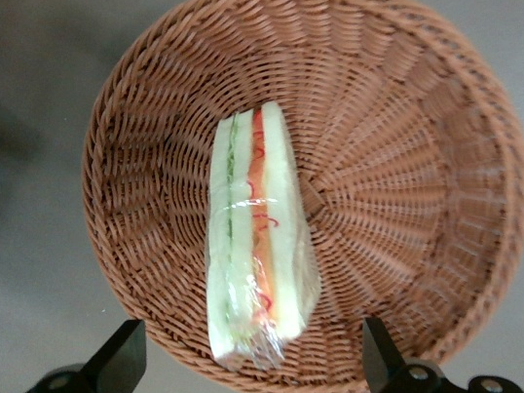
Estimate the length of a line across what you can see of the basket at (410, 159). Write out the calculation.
Actual span: about 29.3 cm
Opposite edges: (103, 269), (506, 99)
Span in pixels = sqrt((506 - 103)^2 + (269 - 99)^2) = 437 px
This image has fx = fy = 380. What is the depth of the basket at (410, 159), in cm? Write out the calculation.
Depth = focal length * actual span / span in pixels = 380 * 29.3 / 437 = 25.5 cm
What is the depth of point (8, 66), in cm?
30.1
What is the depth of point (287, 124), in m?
0.278
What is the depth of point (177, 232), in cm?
30.5
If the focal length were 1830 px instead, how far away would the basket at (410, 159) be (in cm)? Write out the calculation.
Depth = focal length * actual span / span in pixels = 1830 * 29.3 / 437 = 122.7 cm
